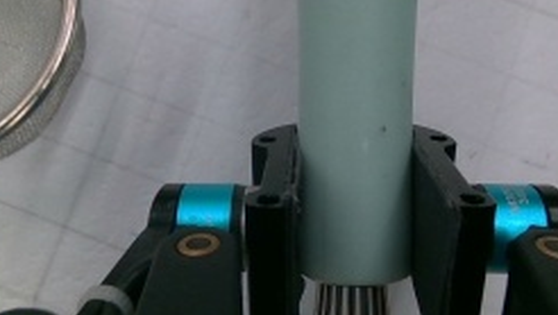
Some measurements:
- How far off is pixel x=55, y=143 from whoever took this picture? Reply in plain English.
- About 133 millimeters.
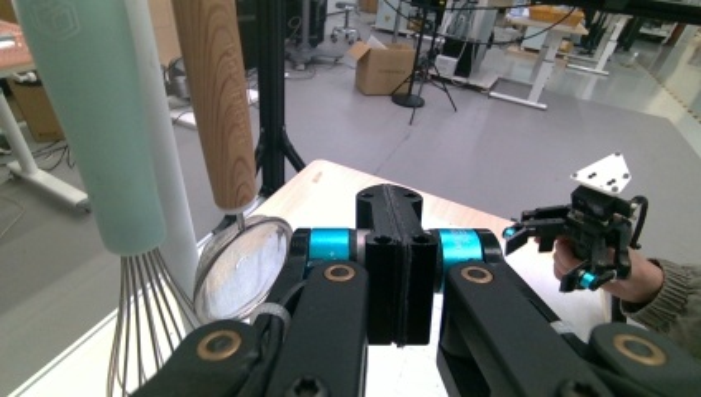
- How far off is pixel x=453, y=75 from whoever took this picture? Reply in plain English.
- About 3488 millimeters.
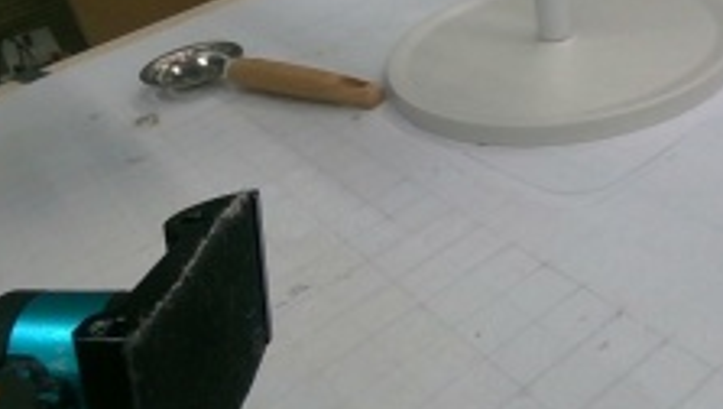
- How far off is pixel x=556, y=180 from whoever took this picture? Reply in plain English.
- About 314 millimeters.
